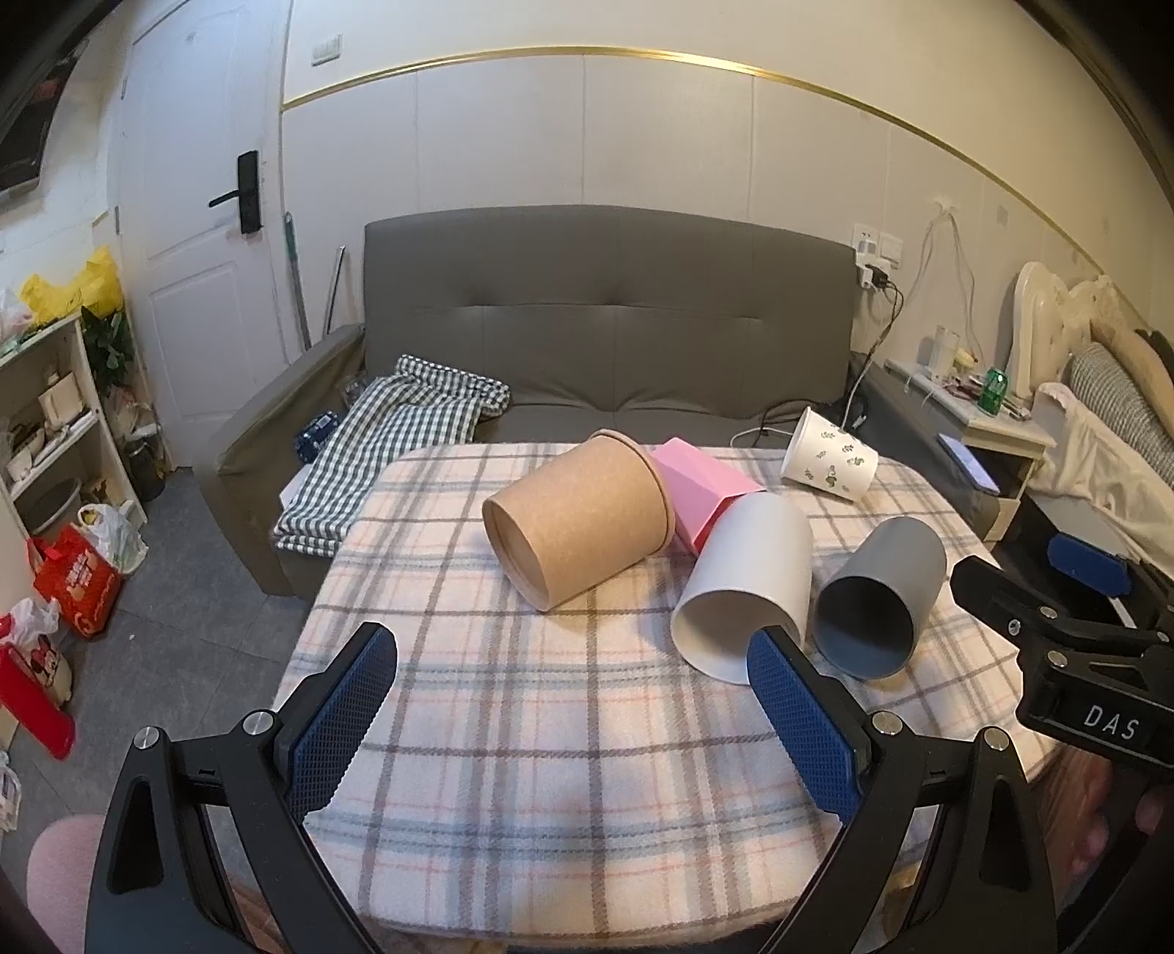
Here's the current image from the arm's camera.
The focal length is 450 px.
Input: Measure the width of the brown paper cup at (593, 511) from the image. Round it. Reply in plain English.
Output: The brown paper cup at (593, 511) has a width of 3 inches.
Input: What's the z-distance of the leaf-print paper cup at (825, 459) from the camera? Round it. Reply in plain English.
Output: As far as I can tell, the leaf-print paper cup at (825, 459) is 14 inches from the camera.
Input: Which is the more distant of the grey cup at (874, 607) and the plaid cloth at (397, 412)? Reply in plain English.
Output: Looking at the grey cup at (874, 607) and the plaid cloth at (397, 412), the one further back is the plaid cloth.
